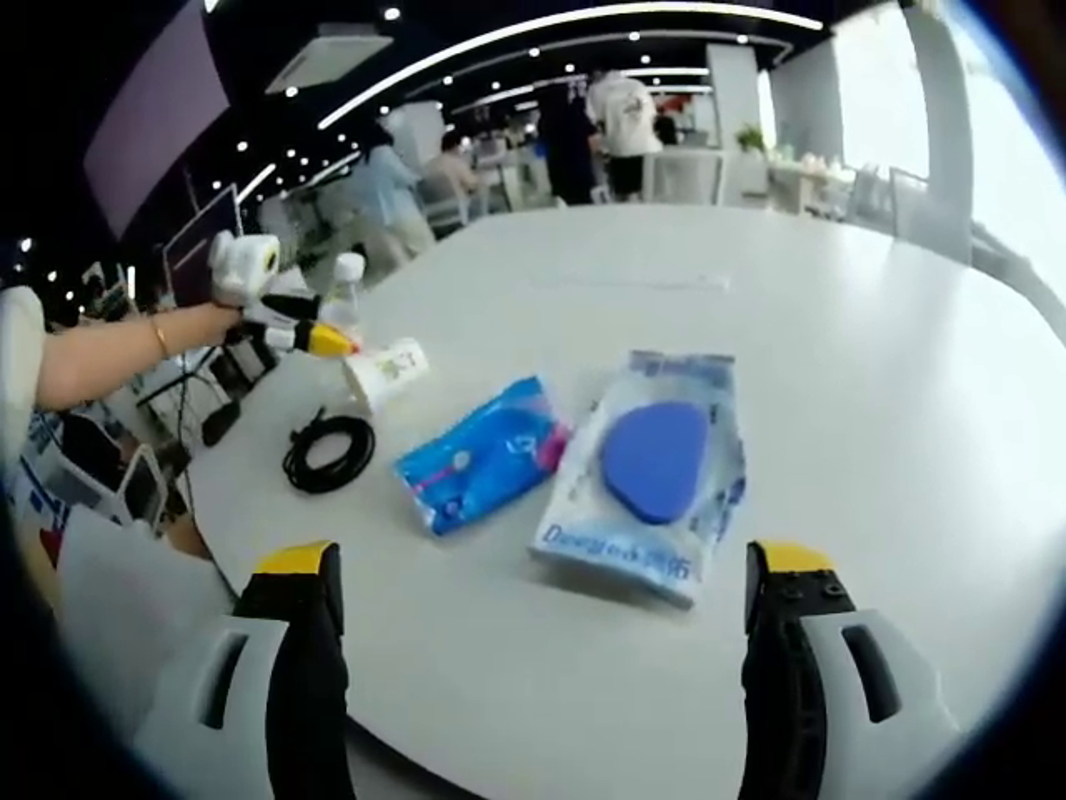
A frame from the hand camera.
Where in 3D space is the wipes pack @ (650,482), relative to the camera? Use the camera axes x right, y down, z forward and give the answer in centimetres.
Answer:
(7.3, 5.9, 22.0)
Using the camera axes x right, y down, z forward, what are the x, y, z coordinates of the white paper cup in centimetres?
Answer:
(-15.9, -1.7, 32.4)
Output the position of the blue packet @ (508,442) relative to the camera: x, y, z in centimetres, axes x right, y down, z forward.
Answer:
(-2.3, 3.7, 25.9)
